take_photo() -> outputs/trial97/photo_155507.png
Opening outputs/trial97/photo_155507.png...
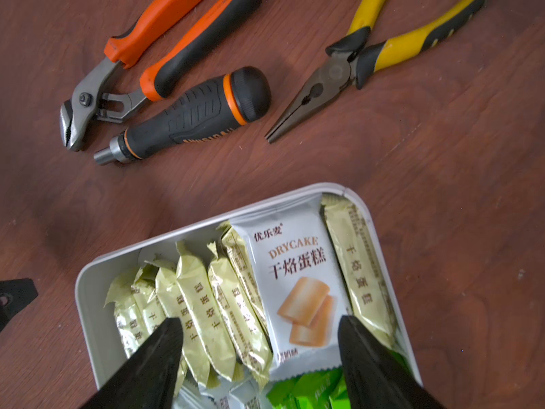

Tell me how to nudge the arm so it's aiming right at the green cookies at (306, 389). You'd go 0.9 inches right and 2.3 inches down.
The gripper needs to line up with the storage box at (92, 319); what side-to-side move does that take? 4.9 inches left, more or less.
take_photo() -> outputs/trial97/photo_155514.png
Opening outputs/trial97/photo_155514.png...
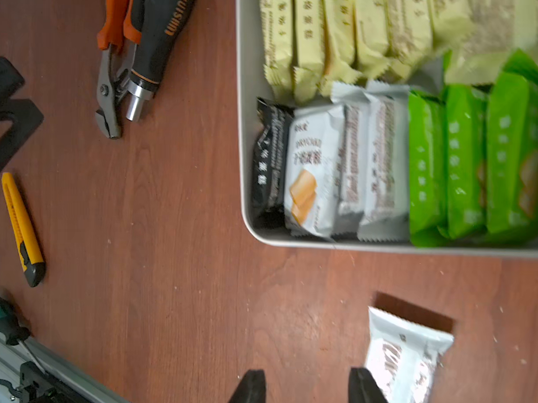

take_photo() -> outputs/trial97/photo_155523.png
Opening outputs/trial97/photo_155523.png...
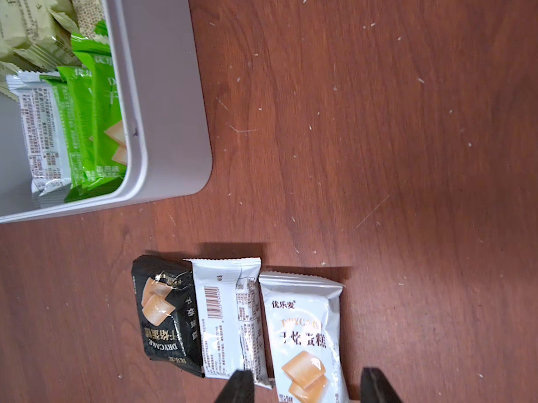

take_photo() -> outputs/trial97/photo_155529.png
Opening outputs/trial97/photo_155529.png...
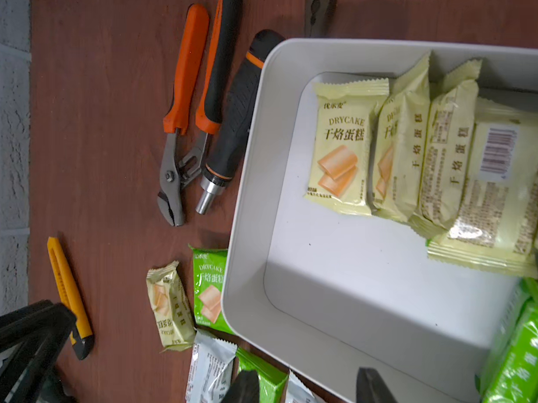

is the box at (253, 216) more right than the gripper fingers No
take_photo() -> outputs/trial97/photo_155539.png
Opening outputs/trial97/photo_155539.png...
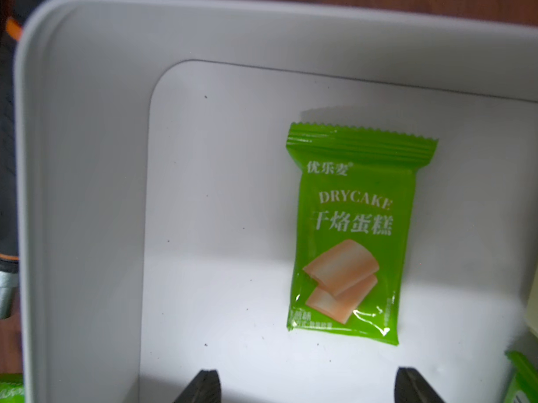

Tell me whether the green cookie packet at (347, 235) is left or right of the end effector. Right, no doubt.
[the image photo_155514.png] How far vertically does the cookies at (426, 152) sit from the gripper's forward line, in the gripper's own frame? Around 2.0 inches up, I think.
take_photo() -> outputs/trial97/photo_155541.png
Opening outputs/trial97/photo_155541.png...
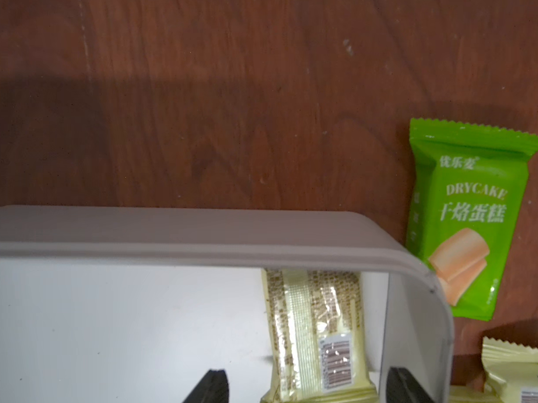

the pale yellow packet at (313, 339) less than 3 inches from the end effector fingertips Yes
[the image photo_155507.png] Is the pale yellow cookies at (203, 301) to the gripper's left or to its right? Pretty sure it's left.
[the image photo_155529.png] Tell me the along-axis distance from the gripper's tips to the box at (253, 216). About 5.5 inches along the axis.
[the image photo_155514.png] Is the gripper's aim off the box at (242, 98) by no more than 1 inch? No
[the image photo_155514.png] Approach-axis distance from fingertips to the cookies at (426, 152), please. 3.5 inches or so.
